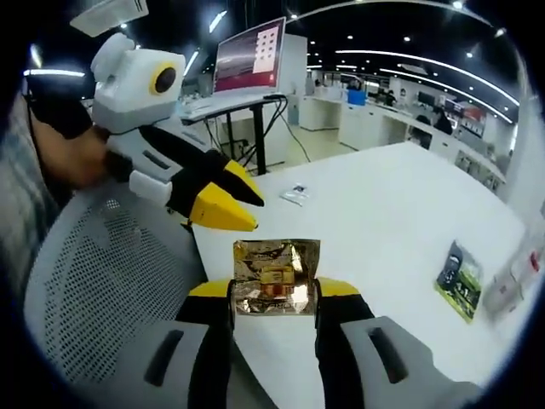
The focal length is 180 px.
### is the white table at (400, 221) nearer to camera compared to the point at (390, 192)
Yes

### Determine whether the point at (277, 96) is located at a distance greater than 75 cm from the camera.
No

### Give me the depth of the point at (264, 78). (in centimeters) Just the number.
40.4

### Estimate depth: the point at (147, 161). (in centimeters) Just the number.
10.1

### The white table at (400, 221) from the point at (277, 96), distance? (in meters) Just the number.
0.389

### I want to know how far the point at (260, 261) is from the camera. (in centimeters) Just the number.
12.4

